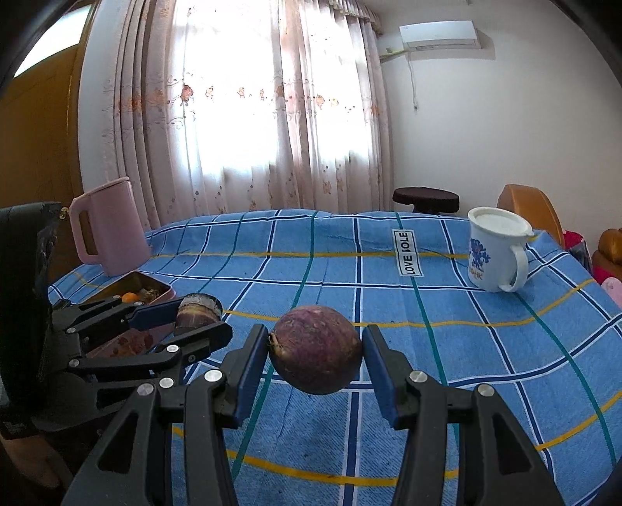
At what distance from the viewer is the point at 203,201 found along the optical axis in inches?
43.15

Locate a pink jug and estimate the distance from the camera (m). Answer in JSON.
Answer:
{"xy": [109, 233], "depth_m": 0.384}

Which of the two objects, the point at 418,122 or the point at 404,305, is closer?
the point at 404,305

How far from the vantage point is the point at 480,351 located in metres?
0.180

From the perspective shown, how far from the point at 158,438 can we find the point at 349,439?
0.421 ft

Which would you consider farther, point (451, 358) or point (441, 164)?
point (441, 164)

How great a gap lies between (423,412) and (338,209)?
1866 mm

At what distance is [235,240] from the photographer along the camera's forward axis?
447 millimetres

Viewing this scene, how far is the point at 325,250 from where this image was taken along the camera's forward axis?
0.393m

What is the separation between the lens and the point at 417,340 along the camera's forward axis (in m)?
0.207

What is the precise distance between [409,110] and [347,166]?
1.025 meters

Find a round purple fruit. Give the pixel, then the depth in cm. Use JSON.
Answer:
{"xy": [315, 350], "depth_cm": 10.1}

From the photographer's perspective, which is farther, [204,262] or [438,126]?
[438,126]

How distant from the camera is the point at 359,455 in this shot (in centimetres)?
11.9

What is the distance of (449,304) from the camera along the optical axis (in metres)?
0.253

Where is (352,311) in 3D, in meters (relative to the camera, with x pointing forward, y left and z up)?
(0.264, -0.044, -0.049)

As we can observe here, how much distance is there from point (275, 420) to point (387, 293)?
0.200m

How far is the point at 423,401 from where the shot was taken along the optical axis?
6.1 cm

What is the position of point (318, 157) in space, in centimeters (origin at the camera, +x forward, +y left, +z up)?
(158.2, -3.8, 79.0)
